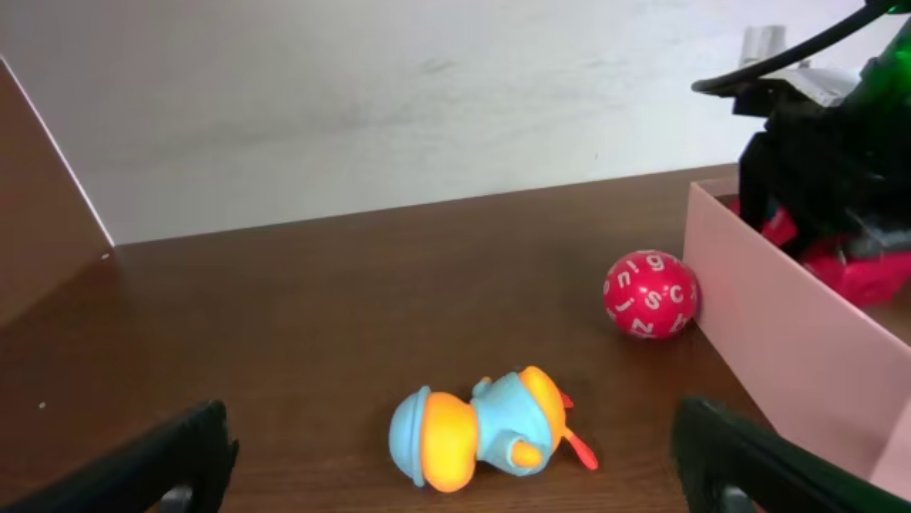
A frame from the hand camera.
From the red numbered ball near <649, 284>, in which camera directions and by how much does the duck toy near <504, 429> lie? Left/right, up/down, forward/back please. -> 4.2 inches left / 2.9 inches down / 2.7 inches back
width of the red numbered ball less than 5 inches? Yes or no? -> yes
